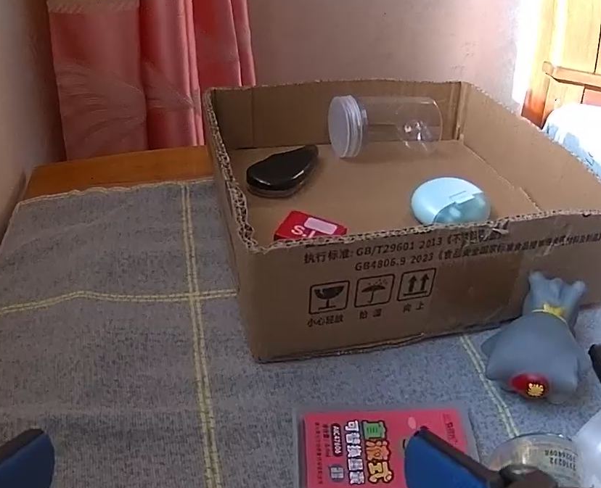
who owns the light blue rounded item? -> Can't tell from the photo.
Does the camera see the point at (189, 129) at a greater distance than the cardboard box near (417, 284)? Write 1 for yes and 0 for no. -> 1
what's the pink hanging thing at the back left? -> It looks like a curtain.
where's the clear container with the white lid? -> It's lying on its side in the cardboard box.
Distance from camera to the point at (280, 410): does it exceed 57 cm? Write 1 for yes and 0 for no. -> 0
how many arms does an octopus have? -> Eight
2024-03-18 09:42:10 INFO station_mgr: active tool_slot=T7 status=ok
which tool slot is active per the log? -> T7
